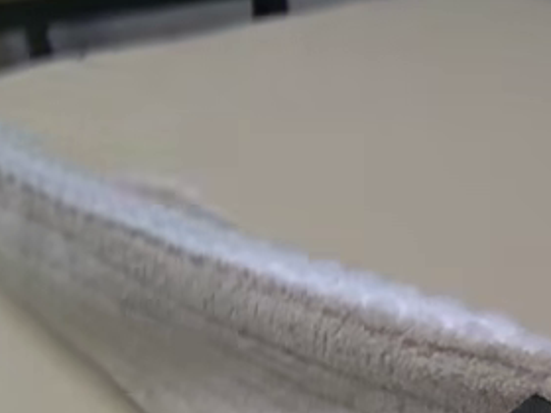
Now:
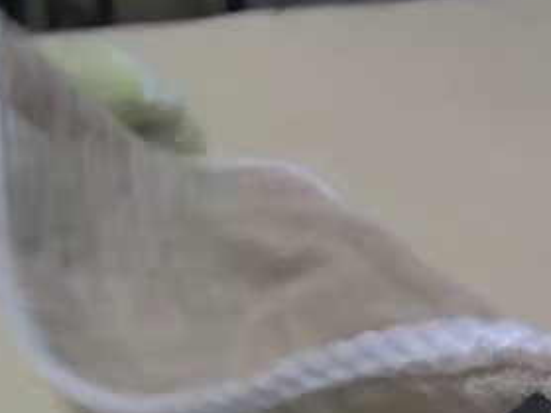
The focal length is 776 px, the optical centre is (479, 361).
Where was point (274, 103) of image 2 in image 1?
[94, 143]
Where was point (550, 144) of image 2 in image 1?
[385, 141]
